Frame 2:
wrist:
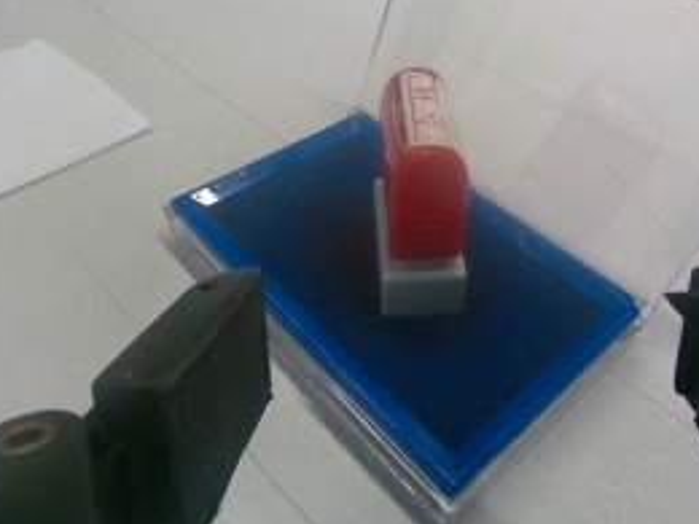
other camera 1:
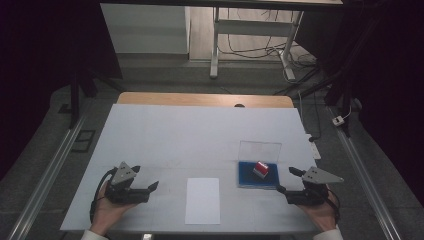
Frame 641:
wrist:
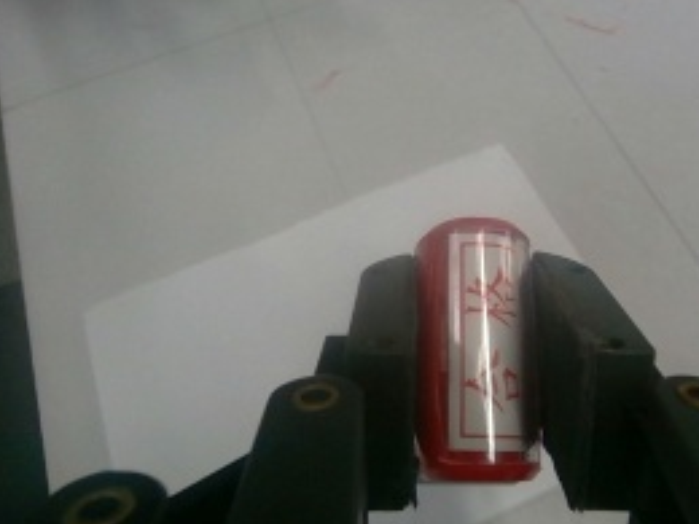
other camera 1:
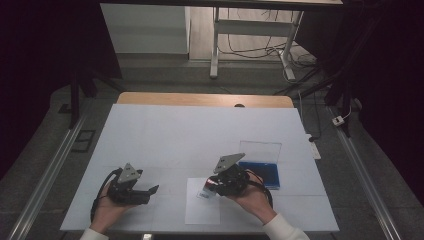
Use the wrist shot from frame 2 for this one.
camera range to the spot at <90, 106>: 273 millimeters
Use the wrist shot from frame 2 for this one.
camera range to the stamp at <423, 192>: 148 millimeters
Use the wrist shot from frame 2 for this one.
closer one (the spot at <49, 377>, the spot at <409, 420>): the spot at <409, 420>
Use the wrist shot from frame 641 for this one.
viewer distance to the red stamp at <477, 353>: 86 millimeters
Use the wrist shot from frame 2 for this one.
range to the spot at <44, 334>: 190 millimeters
